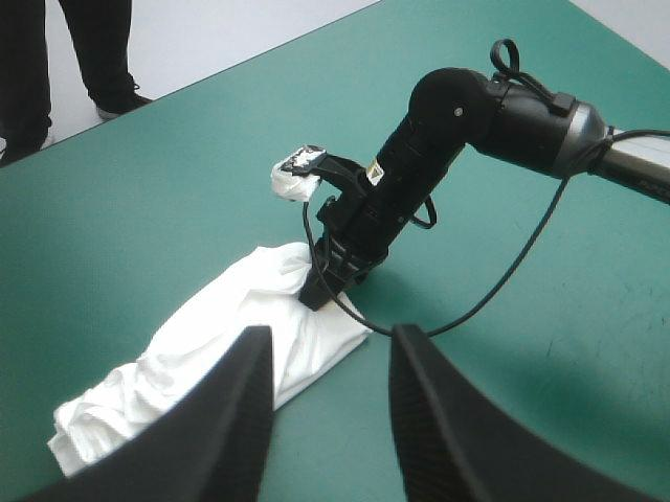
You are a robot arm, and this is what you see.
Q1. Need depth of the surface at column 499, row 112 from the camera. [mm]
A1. 344 millimetres

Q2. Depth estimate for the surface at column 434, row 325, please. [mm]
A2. 511 millimetres

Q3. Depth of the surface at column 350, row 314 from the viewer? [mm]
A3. 481 millimetres

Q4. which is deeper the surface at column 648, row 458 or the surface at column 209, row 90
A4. the surface at column 209, row 90

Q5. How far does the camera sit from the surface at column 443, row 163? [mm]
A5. 385 millimetres

